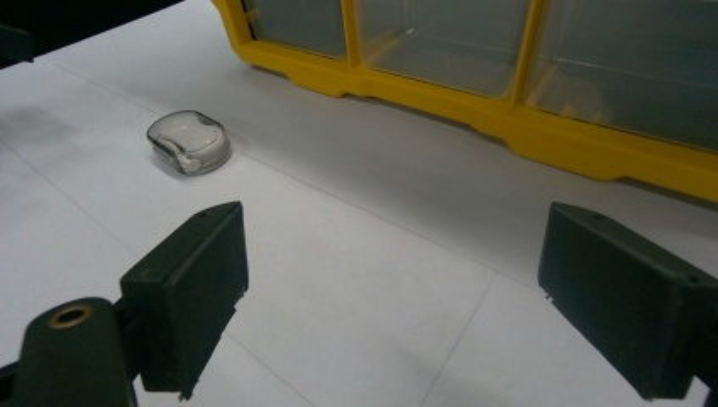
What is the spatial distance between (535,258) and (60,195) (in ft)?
0.96

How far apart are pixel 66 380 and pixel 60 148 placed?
0.31 m

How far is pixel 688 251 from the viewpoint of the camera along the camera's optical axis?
17.0cm

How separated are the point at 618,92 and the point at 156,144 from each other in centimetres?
27.3

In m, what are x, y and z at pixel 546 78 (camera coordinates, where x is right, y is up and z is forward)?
(0.103, 0.068, 0.201)

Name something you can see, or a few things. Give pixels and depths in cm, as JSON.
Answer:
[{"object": "case", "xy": [188, 141], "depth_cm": 24.1}]

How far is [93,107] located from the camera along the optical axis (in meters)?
0.33

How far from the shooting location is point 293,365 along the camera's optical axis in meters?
0.15

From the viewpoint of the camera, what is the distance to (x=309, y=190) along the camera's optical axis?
22.5 centimetres

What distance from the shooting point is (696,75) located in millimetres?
163

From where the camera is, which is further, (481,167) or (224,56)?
(224,56)

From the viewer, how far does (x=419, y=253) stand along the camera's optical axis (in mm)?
185

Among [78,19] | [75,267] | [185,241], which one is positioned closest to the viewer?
[185,241]

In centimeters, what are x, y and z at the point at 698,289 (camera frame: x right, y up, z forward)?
(5.7, -1.4, 6.1)

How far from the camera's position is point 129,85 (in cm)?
35.0

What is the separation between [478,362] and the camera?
0.480 ft

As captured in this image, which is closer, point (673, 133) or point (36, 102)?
point (673, 133)

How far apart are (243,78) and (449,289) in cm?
27.2
